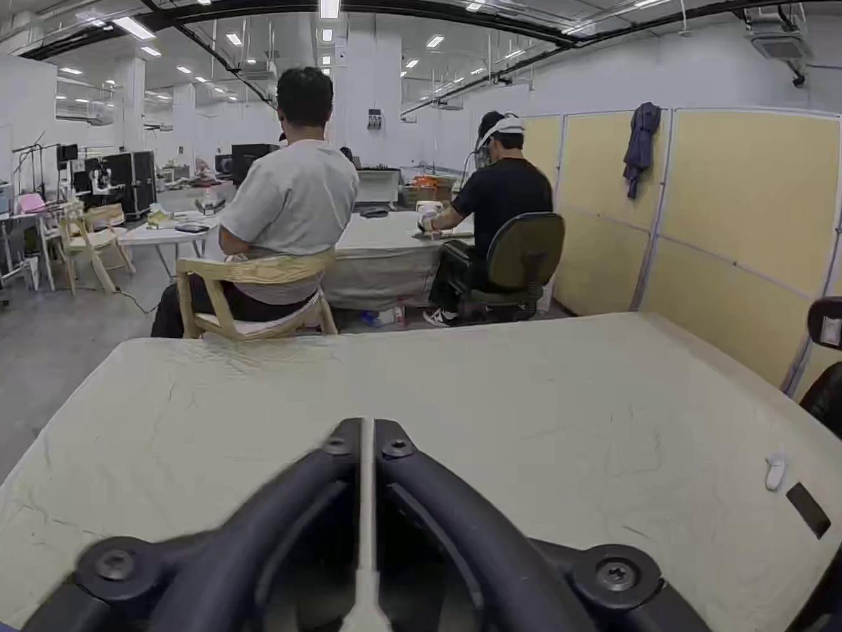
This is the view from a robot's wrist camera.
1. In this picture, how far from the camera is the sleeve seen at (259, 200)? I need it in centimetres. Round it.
I'd estimate 97 centimetres.
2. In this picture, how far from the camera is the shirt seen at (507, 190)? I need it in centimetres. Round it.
I'd estimate 150 centimetres.
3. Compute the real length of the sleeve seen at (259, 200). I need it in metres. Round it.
It measures roughly 0.21 metres.
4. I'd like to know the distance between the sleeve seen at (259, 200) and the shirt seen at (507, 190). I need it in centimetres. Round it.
Around 106 centimetres, point to point.
